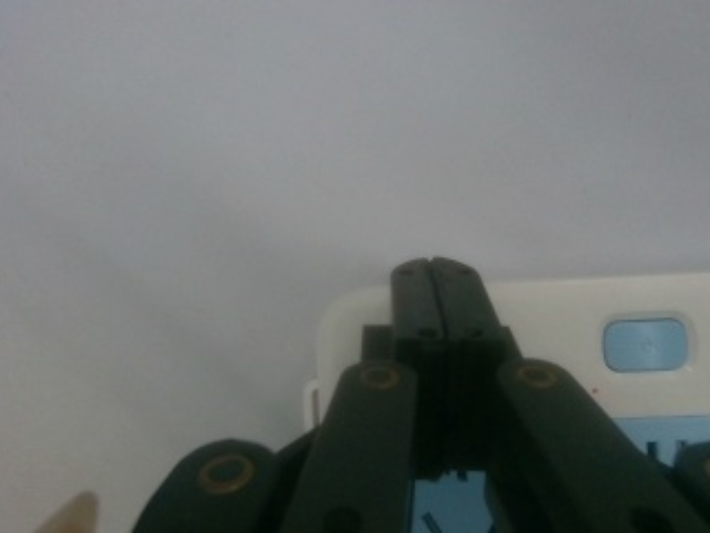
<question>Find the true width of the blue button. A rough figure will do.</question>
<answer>Around 11 mm, I'd say.</answer>
